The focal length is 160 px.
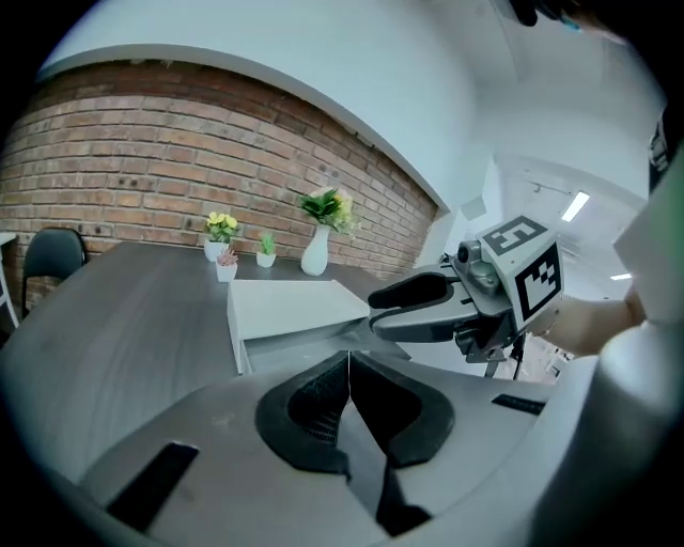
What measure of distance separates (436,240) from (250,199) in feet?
4.49

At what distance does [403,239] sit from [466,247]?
3.548 feet

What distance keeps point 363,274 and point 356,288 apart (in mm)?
271

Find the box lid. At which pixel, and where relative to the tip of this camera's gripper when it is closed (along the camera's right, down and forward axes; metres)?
(288, 303), offset (-0.097, -0.003, 0.139)

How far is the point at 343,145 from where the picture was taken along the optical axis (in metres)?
0.63

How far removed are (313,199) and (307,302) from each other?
0.40 metres

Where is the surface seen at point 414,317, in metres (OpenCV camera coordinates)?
(0.063, 0.041, 0.136)

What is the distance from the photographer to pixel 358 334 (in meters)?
0.33

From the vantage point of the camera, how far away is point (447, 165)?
93.5 cm

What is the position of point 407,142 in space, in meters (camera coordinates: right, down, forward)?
(0.331, -0.674, 0.670)

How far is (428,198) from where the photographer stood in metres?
1.14

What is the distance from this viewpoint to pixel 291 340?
0.779 feet

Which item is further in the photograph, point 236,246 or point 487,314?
point 236,246

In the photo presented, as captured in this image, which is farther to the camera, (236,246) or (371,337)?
(236,246)

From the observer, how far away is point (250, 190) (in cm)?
51.6

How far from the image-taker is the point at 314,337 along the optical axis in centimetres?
26.8

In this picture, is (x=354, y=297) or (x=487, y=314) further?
(x=354, y=297)

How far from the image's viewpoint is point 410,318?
0.14 meters
